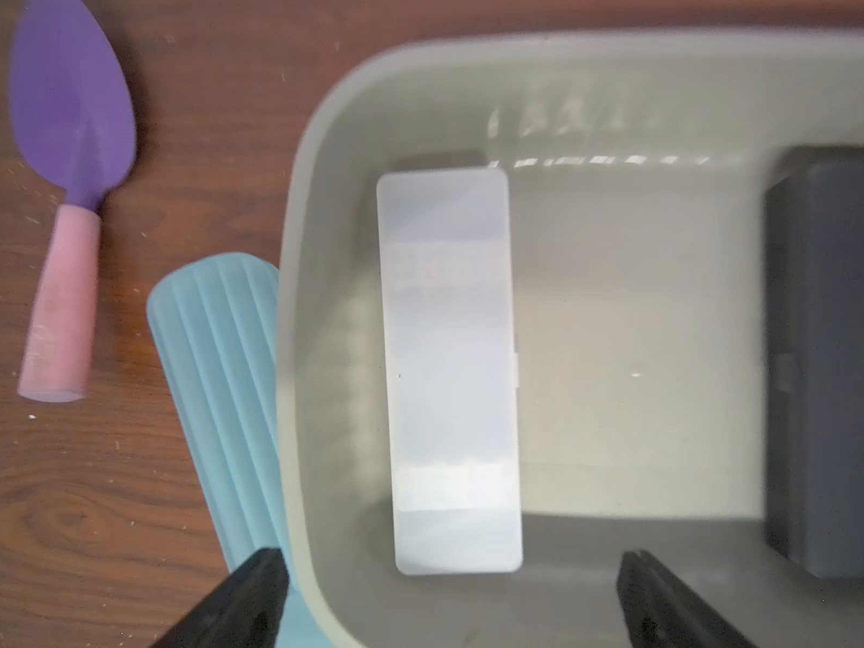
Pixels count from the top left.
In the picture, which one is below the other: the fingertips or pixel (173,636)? pixel (173,636)
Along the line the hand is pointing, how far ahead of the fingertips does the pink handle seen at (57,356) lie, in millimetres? 106
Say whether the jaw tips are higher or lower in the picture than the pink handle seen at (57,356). lower
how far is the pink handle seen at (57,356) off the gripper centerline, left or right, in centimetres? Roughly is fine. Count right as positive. -21
